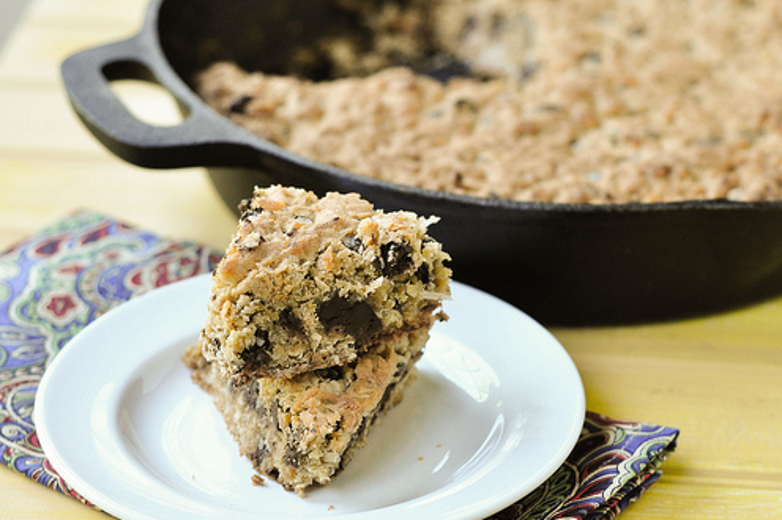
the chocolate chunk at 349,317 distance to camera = 493mm
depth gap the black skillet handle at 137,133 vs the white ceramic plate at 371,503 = 75mm
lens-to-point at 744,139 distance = 629mm
